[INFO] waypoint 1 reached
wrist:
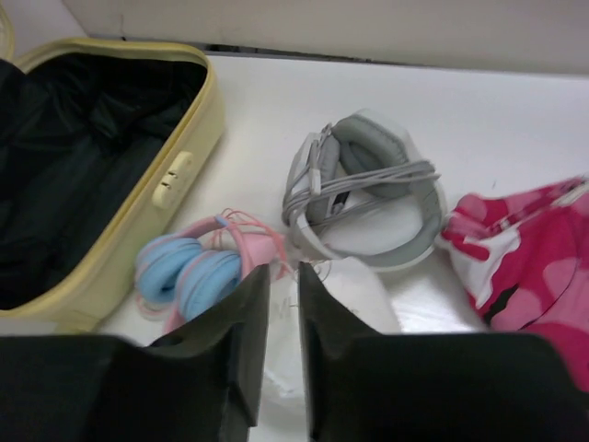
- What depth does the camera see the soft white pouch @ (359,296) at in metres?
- ~0.313 meters.
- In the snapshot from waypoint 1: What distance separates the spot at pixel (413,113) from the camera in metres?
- ~0.540 meters.
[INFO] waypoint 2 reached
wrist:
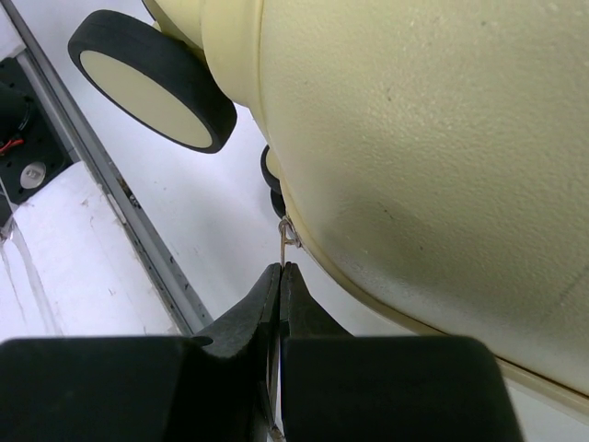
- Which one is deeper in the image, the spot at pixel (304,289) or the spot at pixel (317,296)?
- The spot at pixel (317,296).
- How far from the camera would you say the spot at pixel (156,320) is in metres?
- ~0.279 meters.
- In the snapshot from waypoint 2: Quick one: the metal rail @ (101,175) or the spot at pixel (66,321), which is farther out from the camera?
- The metal rail @ (101,175).
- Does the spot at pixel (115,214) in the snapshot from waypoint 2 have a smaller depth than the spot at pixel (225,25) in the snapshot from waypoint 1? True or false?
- True.
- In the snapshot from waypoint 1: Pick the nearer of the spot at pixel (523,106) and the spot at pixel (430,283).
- The spot at pixel (430,283).
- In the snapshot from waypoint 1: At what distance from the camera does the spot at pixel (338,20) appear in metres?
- ~0.584 meters.
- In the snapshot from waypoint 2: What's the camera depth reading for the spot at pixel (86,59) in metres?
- ~0.128 meters.
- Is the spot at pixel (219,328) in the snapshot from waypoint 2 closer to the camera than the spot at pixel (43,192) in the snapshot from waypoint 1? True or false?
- True.
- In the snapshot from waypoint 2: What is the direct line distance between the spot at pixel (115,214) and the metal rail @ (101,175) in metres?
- ~0.052 meters.
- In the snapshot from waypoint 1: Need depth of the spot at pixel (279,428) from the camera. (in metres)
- ~0.357 meters.
